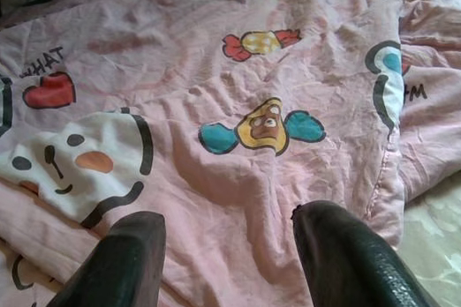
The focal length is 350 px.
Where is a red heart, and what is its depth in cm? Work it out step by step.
Location: (50, 89)
Edges: (23, 100), (73, 86)
Span in the image = √((73 − 23)² + (100 − 86)²) = 52 px
Actual span ≈ 6.4 cm
Distance from the camera = focal length × actual span / span in the image = 350 × 6.4 / 52 = 43.1 cm
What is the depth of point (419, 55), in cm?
44.1
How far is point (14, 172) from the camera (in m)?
0.334
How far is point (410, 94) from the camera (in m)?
0.415
